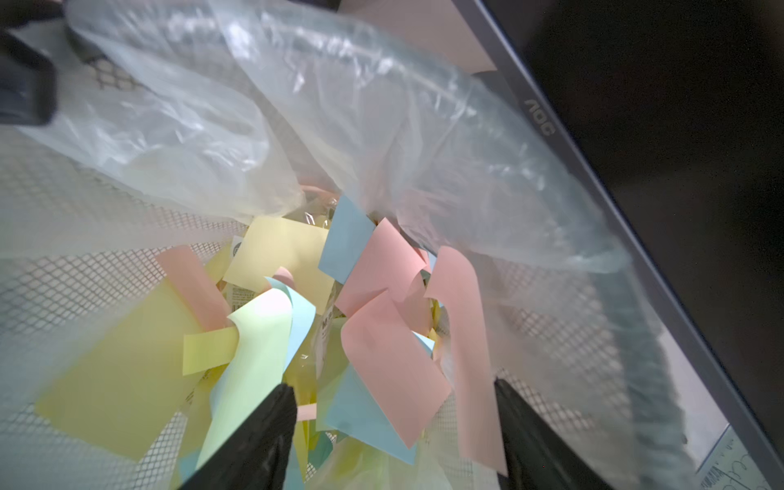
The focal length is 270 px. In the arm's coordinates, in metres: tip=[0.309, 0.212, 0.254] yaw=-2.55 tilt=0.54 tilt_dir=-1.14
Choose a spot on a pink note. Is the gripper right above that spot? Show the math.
Pink note: at (404, 380)
Spot straight below the gripper: (377, 331)
Offset right in the image: about 0.017 m
Offset up in the image: about -0.026 m
Image right, in the arm's axes = (cos(yaw), sin(yaw)) = (cos(-2.55), sin(-2.55)) = (-0.830, -0.558)
Image up, in the arm's axes = (-sin(yaw), cos(yaw)) = (0.558, -0.830)
Move = offset right * image right + offset up * image up = 0.017 * (-0.830, -0.558) + (-0.026) * (0.558, -0.830) = (-0.029, 0.012) m
New position = tip + move = (0.309, 0.212) + (-0.029, 0.012) = (0.280, 0.224) m
Distance to move = sqrt((-0.029)^2 + 0.012^2) = 0.031 m
Lined up (within 0.02 m)? 0.031 >= 0.02, so no
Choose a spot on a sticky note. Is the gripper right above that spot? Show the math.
Sticky note: at (352, 227)
Spot straight below the gripper: (377, 331)
Offset right in the image: about -0.018 m
Offset up in the image: about 0.065 m
Image right, in the arm's axes = (cos(yaw), sin(yaw)) = (cos(-2.55), sin(-2.55)) = (-0.830, -0.558)
Image up, in the arm's axes = (-sin(yaw), cos(yaw)) = (0.558, -0.830)
Move = offset right * image right + offset up * image up = -0.018 * (-0.830, -0.558) + 0.065 * (0.558, -0.830) = (0.051, -0.044) m
New position = tip + move = (0.309, 0.212) + (0.051, -0.044) = (0.360, 0.168) m
Distance to move = sqrt(0.051^2 + (-0.044)^2) = 0.067 m
Lined up (within 0.02 m)? 0.067 >= 0.02, so no
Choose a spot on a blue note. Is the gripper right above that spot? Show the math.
Blue note: at (355, 415)
Spot straight below the gripper: (377, 331)
Offset right in the image: about -0.014 m
Offset up in the image: about -0.037 m
Image right, in the arm's axes = (cos(yaw), sin(yaw)) = (cos(-2.55), sin(-2.55)) = (-0.830, -0.558)
Image up, in the arm's axes = (-sin(yaw), cos(yaw)) = (0.558, -0.830)
Move = offset right * image right + offset up * image up = -0.014 * (-0.830, -0.558) + (-0.037) * (0.558, -0.830) = (-0.009, 0.039) m
New position = tip + move = (0.309, 0.212) + (-0.009, 0.039) = (0.300, 0.251) m
Distance to move = sqrt((-0.009)^2 + 0.039^2) = 0.040 m
Lined up (within 0.02 m)? 0.040 >= 0.02, so no
